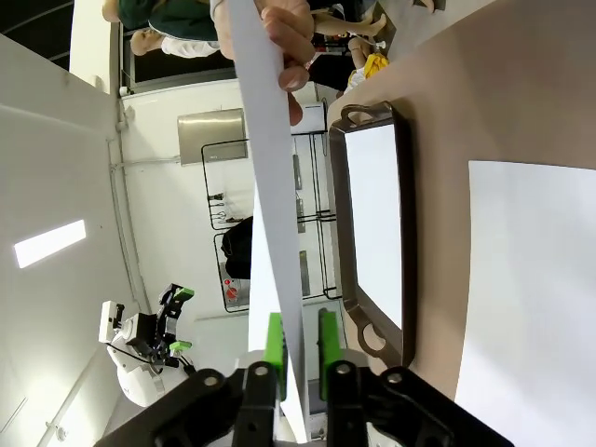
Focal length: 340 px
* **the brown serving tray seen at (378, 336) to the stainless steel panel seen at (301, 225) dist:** 149.7 inches
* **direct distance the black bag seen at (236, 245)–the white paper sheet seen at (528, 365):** 155.9 inches
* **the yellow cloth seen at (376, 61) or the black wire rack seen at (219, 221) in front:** the yellow cloth
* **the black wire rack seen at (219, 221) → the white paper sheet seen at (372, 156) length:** 150.8 inches
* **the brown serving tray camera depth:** 22.5 inches
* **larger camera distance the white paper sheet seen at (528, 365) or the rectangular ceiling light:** the rectangular ceiling light
